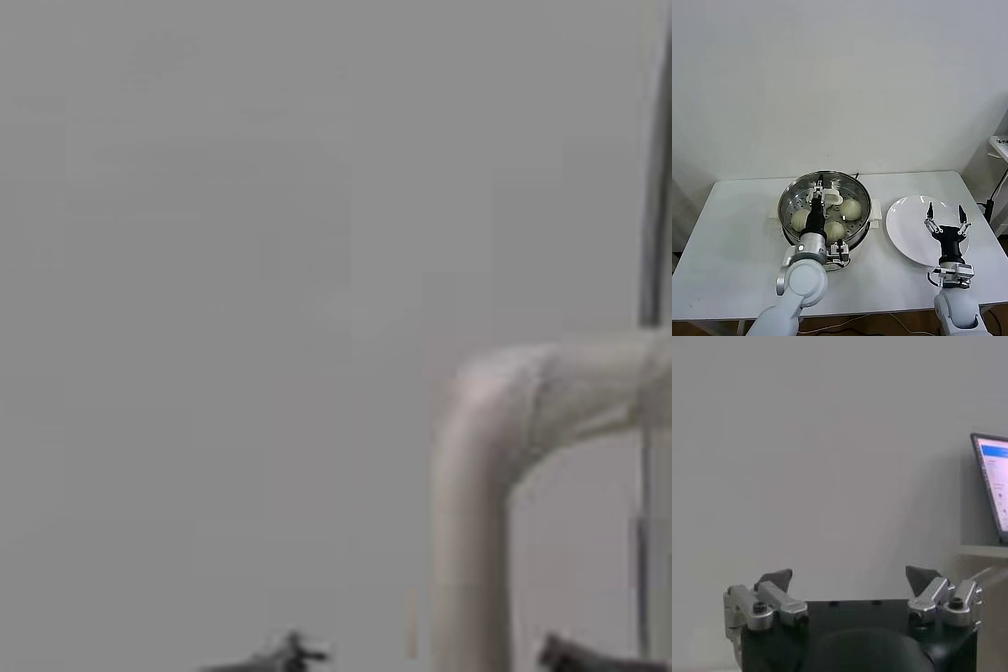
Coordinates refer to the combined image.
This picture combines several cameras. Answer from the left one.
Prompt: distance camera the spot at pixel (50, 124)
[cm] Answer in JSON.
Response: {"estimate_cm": 50.7}

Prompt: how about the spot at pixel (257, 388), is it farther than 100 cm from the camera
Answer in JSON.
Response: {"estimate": false}

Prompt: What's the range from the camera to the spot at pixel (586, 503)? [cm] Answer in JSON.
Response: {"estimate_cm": 50.2}

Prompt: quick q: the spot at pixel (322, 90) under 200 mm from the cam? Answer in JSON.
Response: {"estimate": false}

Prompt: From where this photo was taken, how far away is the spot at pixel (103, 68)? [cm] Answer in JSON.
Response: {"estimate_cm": 51.0}

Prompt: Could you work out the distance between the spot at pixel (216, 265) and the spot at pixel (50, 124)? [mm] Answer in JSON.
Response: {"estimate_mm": 77}

